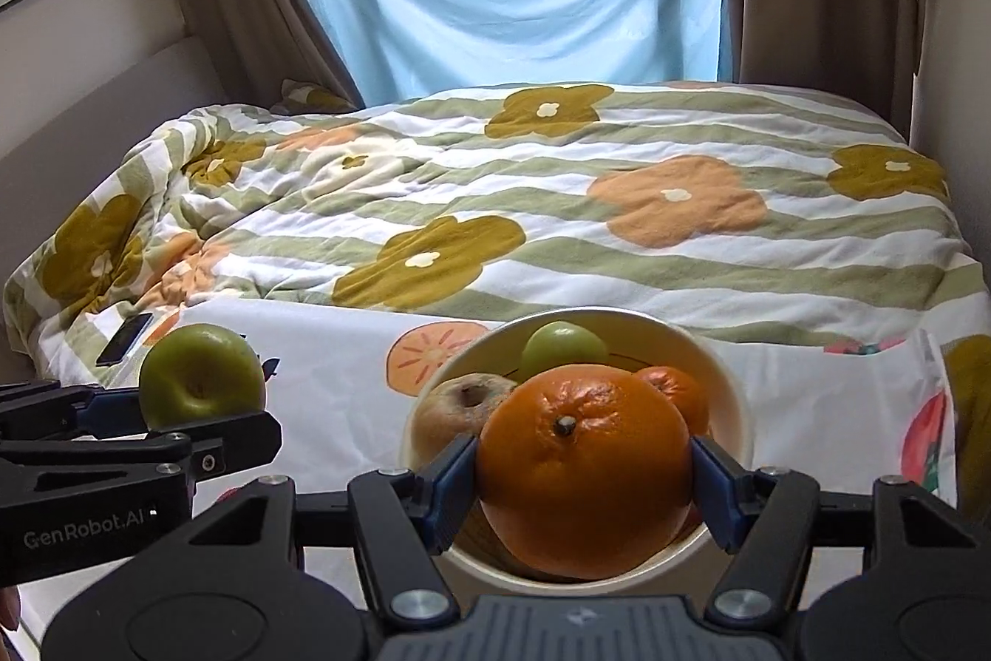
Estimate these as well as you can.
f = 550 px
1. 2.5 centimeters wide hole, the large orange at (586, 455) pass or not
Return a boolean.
false
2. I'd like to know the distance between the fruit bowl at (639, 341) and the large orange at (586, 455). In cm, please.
24.4
